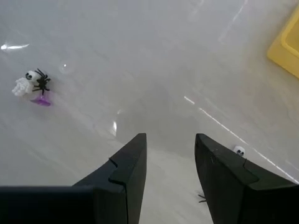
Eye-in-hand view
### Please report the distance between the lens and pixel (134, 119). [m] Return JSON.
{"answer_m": 0.250}

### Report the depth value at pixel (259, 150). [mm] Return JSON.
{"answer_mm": 248}

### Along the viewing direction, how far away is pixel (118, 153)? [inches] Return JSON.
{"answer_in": 3.2}

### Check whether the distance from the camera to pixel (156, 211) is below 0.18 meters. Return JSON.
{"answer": false}

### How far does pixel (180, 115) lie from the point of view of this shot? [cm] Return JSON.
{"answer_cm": 24.9}

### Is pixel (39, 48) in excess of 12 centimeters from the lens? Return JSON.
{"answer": true}

